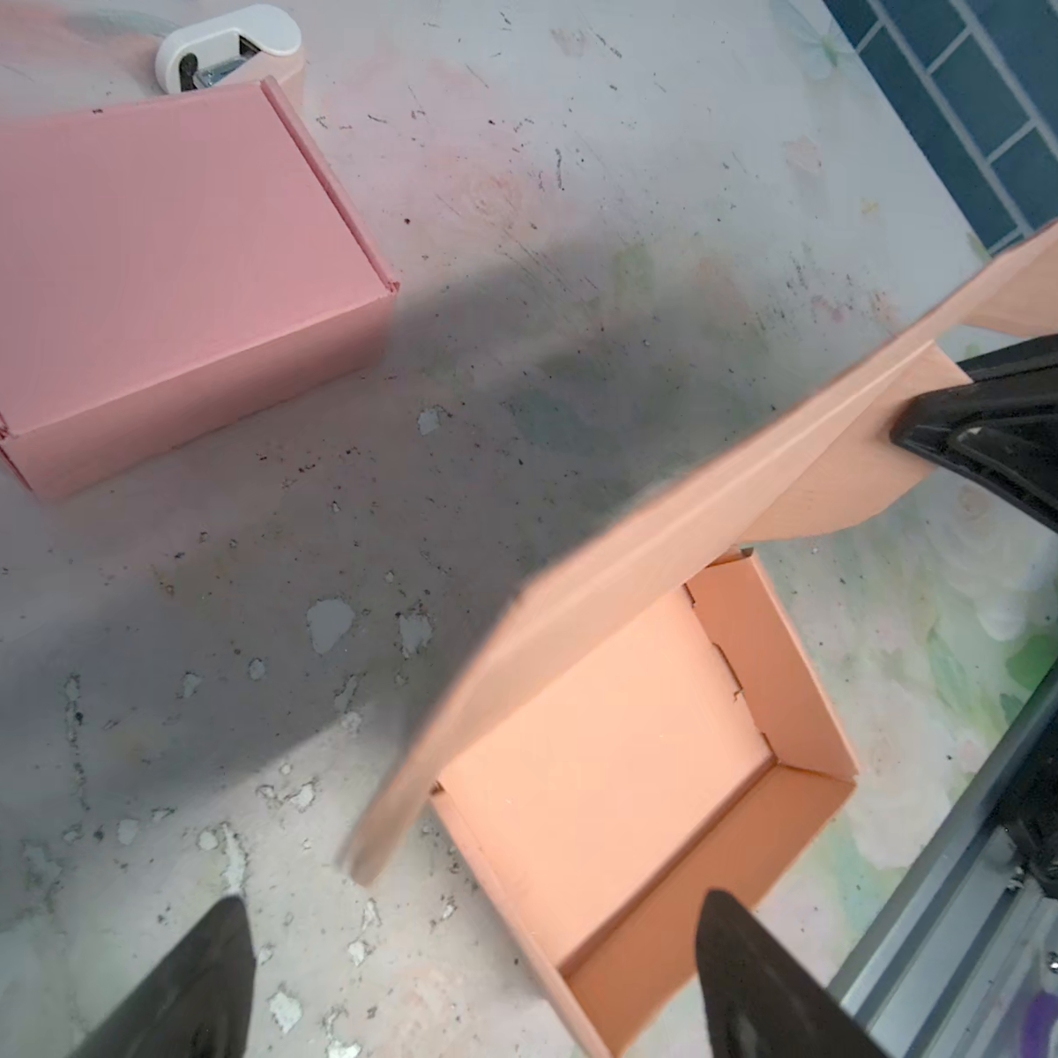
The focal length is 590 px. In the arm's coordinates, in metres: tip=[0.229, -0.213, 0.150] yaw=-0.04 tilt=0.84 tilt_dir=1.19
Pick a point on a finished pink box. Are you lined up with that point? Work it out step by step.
Finished pink box: at (136, 270)
Going straight down, the gripper lands at: (328, 845)
Error right in the image ≈ -0.085 m
Error up in the image ≈ 0.181 m
Image right, in the arm's axes = (cos(yaw), sin(yaw)) = (cos(-0.04), sin(-0.04)) = (0.999, -0.040)
Image up, in the arm's axes = (-sin(yaw), cos(yaw)) = (0.040, 0.999)
Move = error right · image right + error up · image up = -0.085 · (0.999, -0.040) + 0.181 · (0.040, 0.999) = (-0.078, 0.184) m
Target = tip + move = (0.229, -0.213) + (-0.078, 0.184) = (0.151, -0.029) m
Distance to move = √((-0.078)² + 0.184²) = 0.200 m
Lined up (within 0.02 m)? 0.200 ≥ 0.02, so no
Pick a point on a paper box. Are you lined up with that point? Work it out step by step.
Paper box: at (629, 762)
Going straight down, the gripper lands at: (328, 845)
Error right in the image ≈ 0.130 m
Error up in the image ≈ 0.027 m
Image right, in the arm's axes = (cos(yaw), sin(yaw)) = (cos(-0.04), sin(-0.04)) = (0.999, -0.040)
Image up, in the arm's axes = (-sin(yaw), cos(yaw)) = (0.040, 0.999)
Move = error right · image right + error up · image up = 0.130 · (0.999, -0.040) + 0.027 · (0.040, 0.999) = (0.131, 0.022) m
Target = tip + move = (0.229, -0.213) + (0.131, 0.022) = (0.360, -0.191) m
Distance to move = √(0.131² + 0.022²) = 0.133 m
Lined up (within 0.02 m)? 0.133 ≥ 0.02, so no
